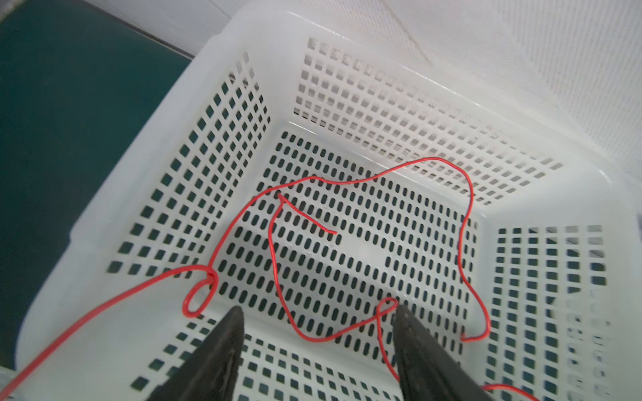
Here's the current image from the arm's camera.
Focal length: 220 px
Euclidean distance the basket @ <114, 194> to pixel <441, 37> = 22.9 cm
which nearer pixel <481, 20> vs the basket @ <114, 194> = The basket @ <114, 194>
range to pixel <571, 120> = 17.6 cm
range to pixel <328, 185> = 25.3 cm
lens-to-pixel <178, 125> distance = 13.9 cm
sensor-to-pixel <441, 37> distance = 16.3 cm
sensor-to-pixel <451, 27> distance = 15.5 cm
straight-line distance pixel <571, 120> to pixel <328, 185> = 20.7 cm
